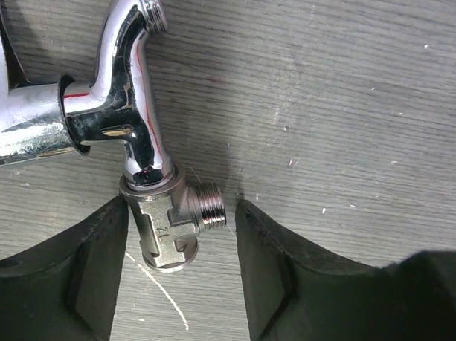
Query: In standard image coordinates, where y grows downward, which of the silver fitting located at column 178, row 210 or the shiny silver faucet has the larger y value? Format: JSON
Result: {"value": "the silver fitting"}
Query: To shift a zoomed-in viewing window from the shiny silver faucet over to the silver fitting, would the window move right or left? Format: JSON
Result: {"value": "right"}
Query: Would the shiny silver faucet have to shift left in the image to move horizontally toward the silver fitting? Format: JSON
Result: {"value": "no"}
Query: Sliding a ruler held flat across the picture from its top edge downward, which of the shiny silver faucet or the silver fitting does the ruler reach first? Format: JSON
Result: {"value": "the shiny silver faucet"}
